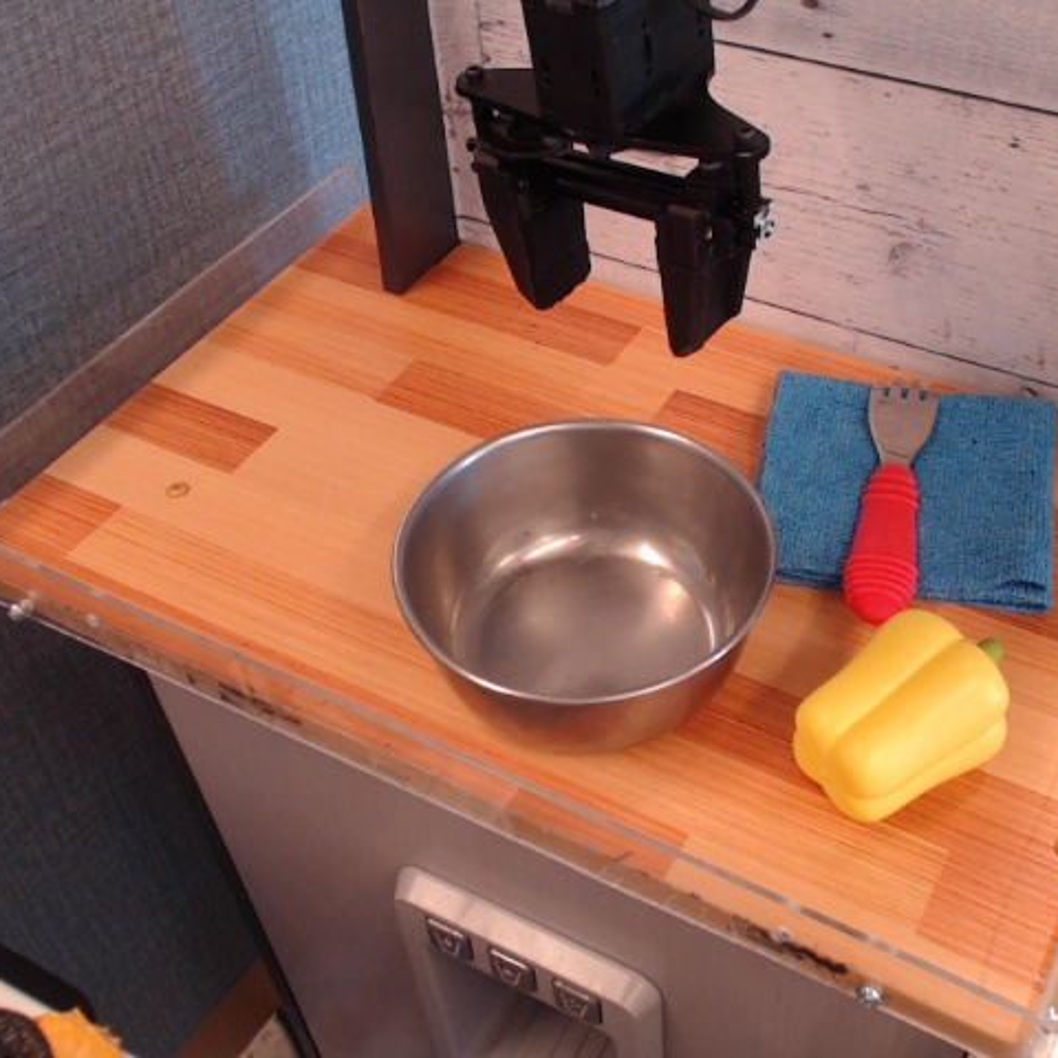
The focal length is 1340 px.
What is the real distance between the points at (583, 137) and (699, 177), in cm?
3.3
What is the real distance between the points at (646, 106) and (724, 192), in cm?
3.1
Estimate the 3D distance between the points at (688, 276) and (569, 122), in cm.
5.1
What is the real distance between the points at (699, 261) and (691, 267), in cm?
0.4
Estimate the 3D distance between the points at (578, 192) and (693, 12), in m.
0.058
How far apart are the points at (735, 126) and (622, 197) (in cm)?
4.1
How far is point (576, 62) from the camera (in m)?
0.341
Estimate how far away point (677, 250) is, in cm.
35.6
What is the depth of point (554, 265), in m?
0.411
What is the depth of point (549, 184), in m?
0.385
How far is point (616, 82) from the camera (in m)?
0.340
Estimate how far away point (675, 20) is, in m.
0.351
